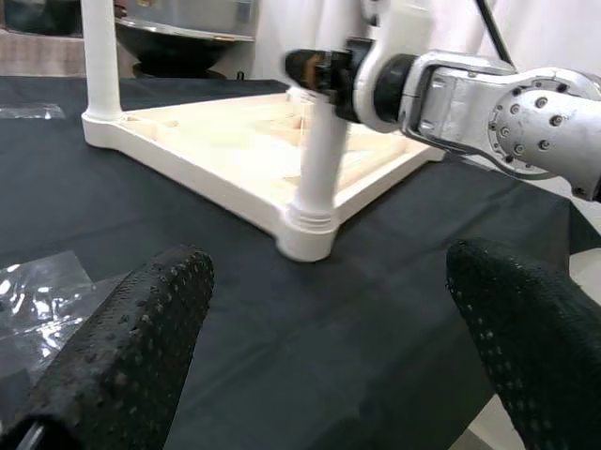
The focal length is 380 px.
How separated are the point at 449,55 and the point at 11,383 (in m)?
0.29

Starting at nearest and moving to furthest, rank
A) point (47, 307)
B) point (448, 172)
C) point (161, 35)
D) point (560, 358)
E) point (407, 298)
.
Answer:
point (560, 358), point (47, 307), point (407, 298), point (448, 172), point (161, 35)

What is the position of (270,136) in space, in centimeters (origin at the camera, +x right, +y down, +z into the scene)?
(-5.1, -13.3, 58.1)

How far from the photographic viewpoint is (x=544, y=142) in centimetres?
19.5

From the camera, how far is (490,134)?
0.21 metres

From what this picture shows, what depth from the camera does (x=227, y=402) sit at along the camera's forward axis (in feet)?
0.68

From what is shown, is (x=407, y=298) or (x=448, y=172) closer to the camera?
(x=407, y=298)

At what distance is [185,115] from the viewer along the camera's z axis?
53.5 centimetres

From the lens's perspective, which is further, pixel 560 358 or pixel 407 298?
pixel 407 298

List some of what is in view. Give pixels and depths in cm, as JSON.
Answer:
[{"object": "held leg", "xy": [319, 169], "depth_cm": 31.5}]

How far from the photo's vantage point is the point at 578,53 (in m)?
0.61

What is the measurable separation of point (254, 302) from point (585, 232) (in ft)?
2.09

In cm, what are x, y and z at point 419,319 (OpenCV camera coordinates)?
(8.9, 7.4, 30.0)

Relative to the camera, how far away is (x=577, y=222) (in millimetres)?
648

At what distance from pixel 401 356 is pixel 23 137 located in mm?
472

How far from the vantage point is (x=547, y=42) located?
2.073ft

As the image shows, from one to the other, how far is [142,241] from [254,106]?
0.39m

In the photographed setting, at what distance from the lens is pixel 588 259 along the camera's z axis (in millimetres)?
667
